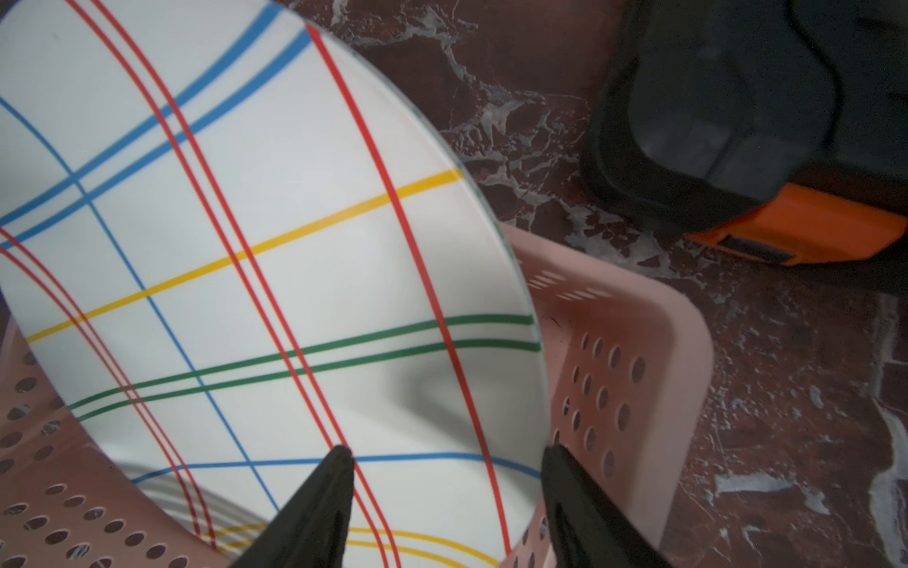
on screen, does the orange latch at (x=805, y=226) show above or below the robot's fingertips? Above
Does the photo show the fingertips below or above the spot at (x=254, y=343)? Below
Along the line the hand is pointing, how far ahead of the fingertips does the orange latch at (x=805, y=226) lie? About 3.8 centimetres
